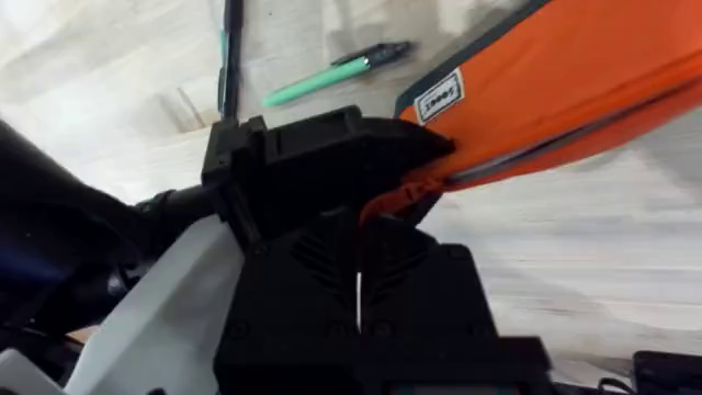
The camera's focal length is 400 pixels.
Along whichever side is longest, how long is the small white label at (440,99)?

3.6 cm

Which one is more in the foreground, the small white label at (440,99) or the green pen at (324,76)?

the small white label

Which is the more faraway one, the black pen at (229,55) or the zipper at (391,200)?

the black pen

